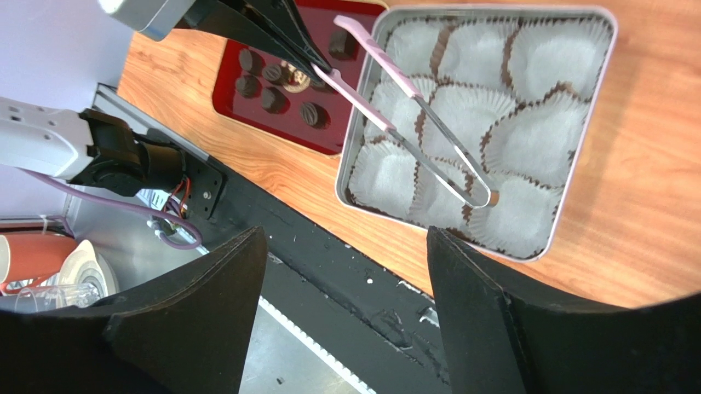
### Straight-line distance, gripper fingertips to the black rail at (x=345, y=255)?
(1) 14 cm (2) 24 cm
(2)

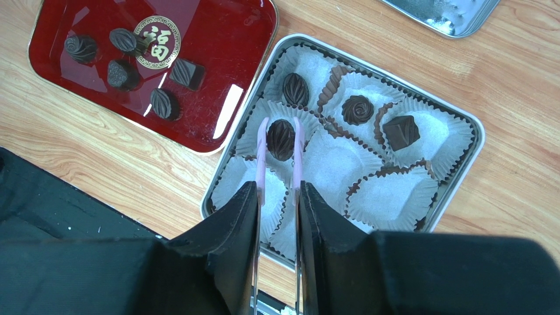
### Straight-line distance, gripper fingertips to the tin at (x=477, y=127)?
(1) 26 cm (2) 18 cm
(2)

